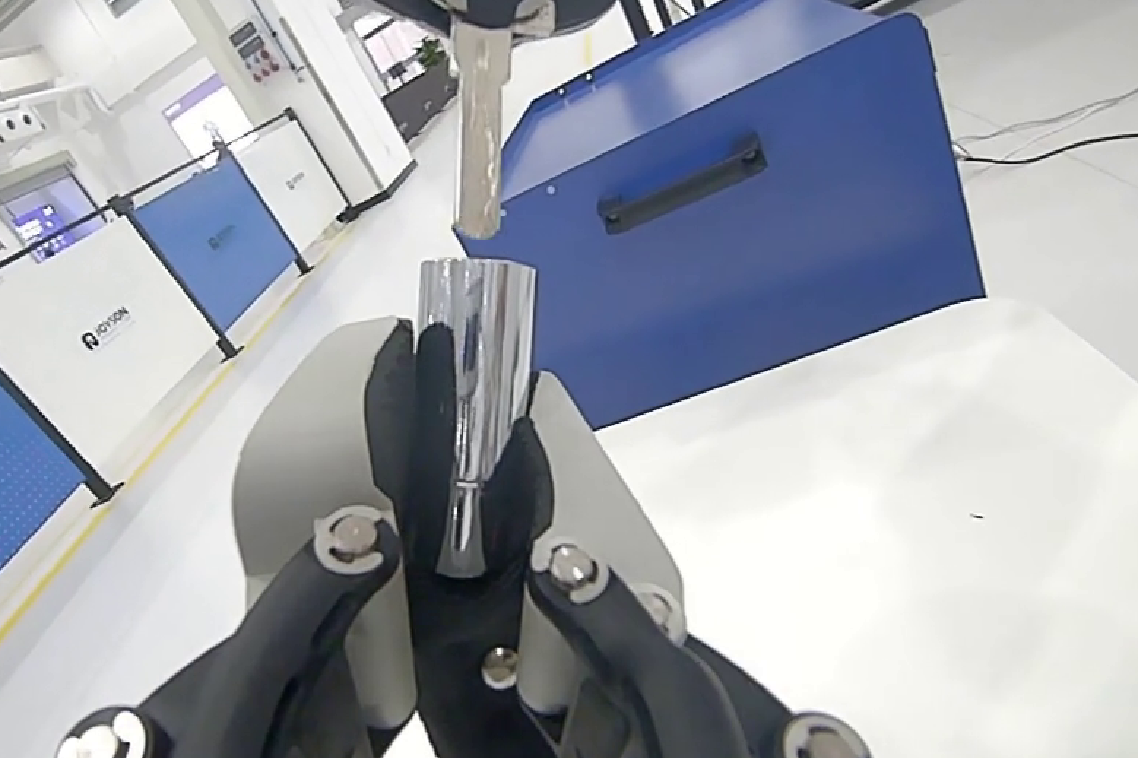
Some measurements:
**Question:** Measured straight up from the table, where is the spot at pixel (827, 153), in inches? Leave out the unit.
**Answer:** 5.4

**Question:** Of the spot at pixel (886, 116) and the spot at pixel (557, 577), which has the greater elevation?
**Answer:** spot at pixel (557, 577)

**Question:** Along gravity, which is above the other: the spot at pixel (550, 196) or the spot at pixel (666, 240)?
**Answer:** spot at pixel (550, 196)

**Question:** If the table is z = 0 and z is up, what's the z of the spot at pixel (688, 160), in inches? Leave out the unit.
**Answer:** 7.0

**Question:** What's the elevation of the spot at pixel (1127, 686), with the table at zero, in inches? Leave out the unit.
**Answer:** 0.0

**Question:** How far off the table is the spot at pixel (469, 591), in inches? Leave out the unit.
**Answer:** 11.0

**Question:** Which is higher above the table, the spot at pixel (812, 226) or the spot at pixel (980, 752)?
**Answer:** spot at pixel (812, 226)

